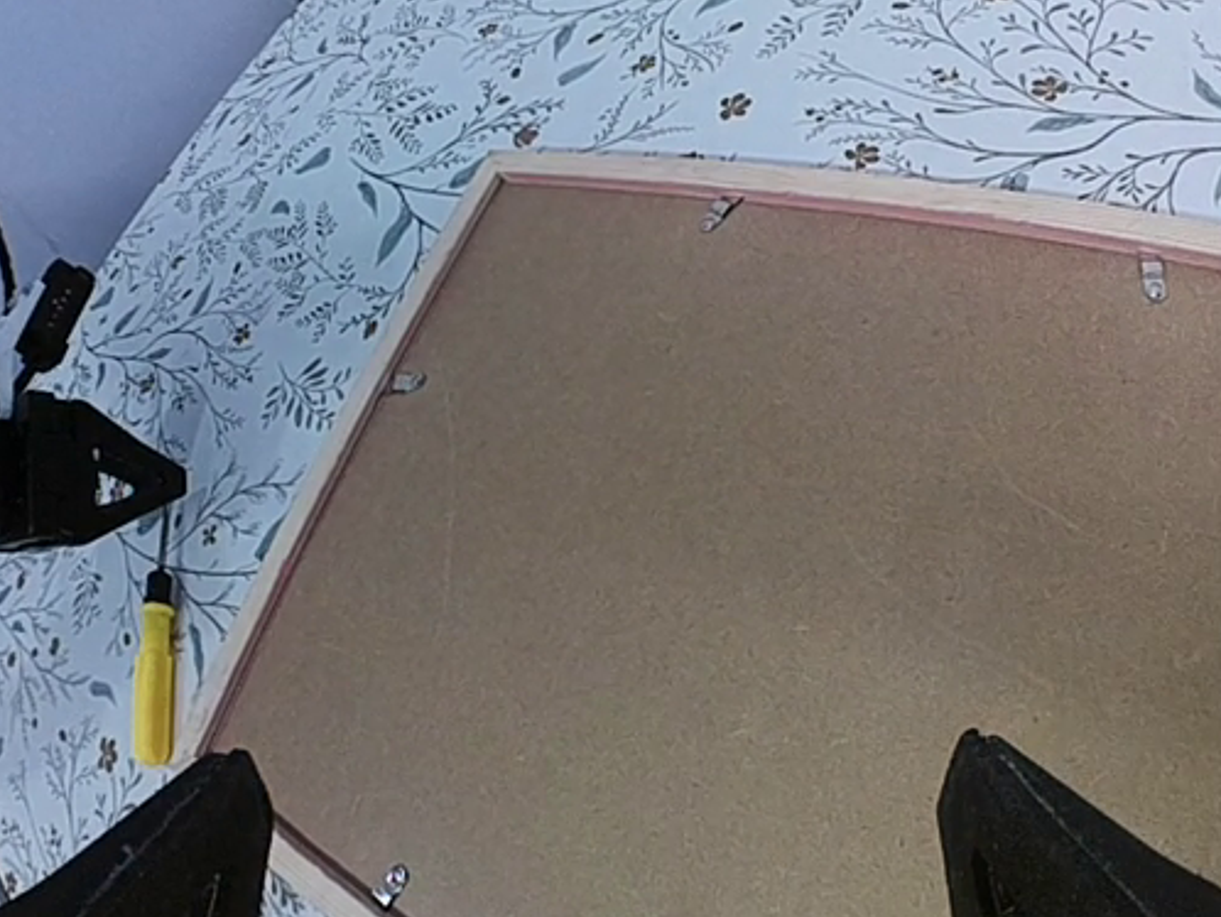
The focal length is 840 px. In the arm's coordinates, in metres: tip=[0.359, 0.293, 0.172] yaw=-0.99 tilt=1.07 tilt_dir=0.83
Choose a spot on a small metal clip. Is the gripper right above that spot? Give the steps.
Small metal clip: at (393, 886)
Going straight down, the gripper lands at: (822, 823)
Offset right in the image ≈ -0.149 m
Offset up in the image ≈ -0.019 m
Image right, in the arm's axes = (cos(yaw), sin(yaw)) = (cos(-0.99), sin(-0.99)) = (0.549, -0.836)
Image up, in the arm's axes = (-sin(yaw), cos(yaw)) = (0.836, 0.549)
Move = offset right × image right + offset up × image up = -0.149 × (0.549, -0.836) + (-0.019) × (0.836, 0.549) = (-0.098, 0.114) m
Target = tip + move = (0.359, 0.293) + (-0.098, 0.114) = (0.261, 0.407) m
Distance to move = √((-0.098)² + 0.114²) = 0.150 m
Lined up (within 0.02 m)? 0.150 ≥ 0.02, so no
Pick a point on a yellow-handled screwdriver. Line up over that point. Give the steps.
Yellow-handled screwdriver: at (158, 665)
Going straight down, the gripper lands at: (822, 823)
Offset right in the image ≈ -0.303 m
Offset up in the image ≈ 0.071 m
Image right, in the arm's axes = (cos(yaw), sin(yaw)) = (cos(-0.99), sin(-0.99)) = (0.549, -0.836)
Image up, in the arm's axes = (-sin(yaw), cos(yaw)) = (0.836, 0.549)
Move = offset right × image right + offset up × image up = -0.303 × (0.549, -0.836) + 0.071 × (0.836, 0.549) = (-0.107, 0.292) m
Target = tip + move = (0.359, 0.293) + (-0.107, 0.292) = (0.252, 0.585) m
Distance to move = √((-0.107)² + 0.292²) = 0.311 m
Lined up before the move (within 0.02 m)? 0.311 ≥ 0.02, so no
